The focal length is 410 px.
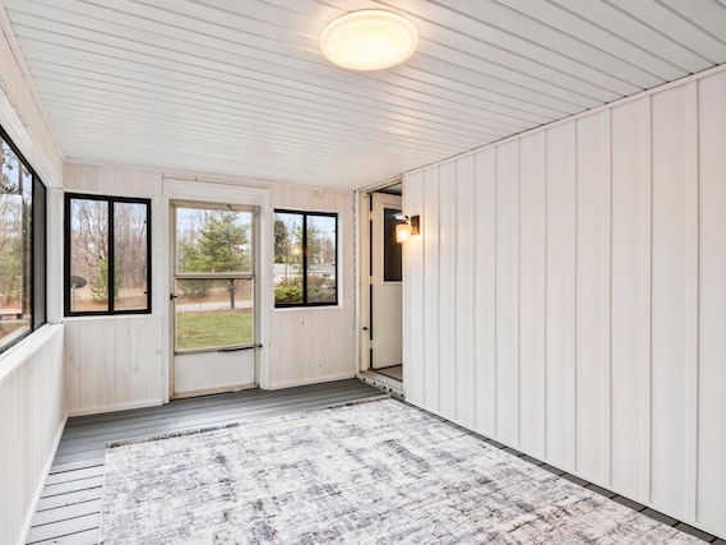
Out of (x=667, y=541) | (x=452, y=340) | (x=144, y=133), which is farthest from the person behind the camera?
(x=452, y=340)

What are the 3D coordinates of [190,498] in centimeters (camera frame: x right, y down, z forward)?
(-107, 141, 254)

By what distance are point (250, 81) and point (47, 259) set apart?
280 cm

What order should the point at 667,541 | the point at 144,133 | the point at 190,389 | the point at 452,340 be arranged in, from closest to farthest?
the point at 667,541
the point at 144,133
the point at 452,340
the point at 190,389

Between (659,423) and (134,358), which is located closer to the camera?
(659,423)

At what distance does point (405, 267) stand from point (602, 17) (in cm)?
302

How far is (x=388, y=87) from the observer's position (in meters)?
2.44

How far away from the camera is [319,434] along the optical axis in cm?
357

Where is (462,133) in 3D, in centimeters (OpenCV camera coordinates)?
(78, -109, 327)

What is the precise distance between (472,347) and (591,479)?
50.8 inches

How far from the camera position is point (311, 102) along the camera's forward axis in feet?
8.68

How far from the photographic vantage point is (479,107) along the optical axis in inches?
109

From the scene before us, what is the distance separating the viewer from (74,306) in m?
3.99

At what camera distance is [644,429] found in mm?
2573

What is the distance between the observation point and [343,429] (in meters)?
3.70

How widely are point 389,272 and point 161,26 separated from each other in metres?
4.32

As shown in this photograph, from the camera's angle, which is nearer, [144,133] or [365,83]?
[365,83]

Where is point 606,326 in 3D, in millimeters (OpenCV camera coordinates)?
(1589, 351, 2768)

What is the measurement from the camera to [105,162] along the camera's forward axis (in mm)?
4027

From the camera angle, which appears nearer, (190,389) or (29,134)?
(29,134)

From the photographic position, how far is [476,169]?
145 inches

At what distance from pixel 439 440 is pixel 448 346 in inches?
35.7

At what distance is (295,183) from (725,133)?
153 inches
